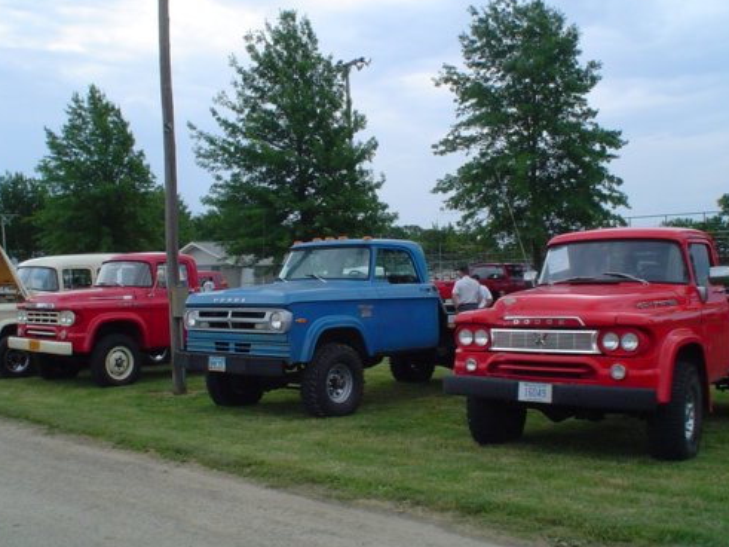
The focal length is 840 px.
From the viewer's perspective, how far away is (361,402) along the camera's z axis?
36.8 ft

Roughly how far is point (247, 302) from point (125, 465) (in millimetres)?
2751

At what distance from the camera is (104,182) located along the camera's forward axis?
105 ft

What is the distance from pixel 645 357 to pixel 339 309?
13.4ft

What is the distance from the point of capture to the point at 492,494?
20.2 ft

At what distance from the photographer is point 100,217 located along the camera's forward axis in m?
32.3

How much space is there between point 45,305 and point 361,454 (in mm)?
7090

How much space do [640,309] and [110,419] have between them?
239 inches

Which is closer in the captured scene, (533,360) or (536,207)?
(533,360)

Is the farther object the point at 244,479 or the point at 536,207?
the point at 536,207

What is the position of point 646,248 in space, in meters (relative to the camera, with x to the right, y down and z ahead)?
(2.73, -0.24, 8.26)

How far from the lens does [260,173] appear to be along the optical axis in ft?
80.7

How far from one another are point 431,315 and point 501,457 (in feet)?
13.0

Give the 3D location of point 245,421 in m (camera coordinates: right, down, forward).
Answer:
(-1.37, 1.71, 9.72)

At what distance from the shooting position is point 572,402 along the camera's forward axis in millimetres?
6874

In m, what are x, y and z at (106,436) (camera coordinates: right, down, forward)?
(-2.71, 1.71, 8.79)

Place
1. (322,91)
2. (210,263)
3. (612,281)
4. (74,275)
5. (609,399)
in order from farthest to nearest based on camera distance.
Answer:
1. (210,263)
2. (322,91)
3. (74,275)
4. (612,281)
5. (609,399)

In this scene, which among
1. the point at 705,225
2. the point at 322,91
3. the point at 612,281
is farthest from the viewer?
the point at 705,225

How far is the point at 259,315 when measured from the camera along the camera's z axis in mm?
9702

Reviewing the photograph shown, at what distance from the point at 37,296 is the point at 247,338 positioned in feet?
17.5

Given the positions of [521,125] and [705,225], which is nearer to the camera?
[521,125]

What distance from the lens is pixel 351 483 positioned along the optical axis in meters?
6.59

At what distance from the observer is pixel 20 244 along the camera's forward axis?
7557cm
